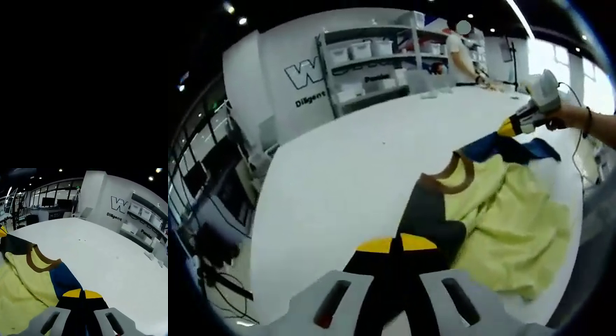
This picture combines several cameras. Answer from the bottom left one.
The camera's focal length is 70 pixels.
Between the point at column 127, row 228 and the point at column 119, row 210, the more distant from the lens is the point at column 119, row 210.
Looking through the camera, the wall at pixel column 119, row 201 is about 180cm away.
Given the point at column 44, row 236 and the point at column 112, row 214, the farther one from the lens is the point at column 112, row 214.
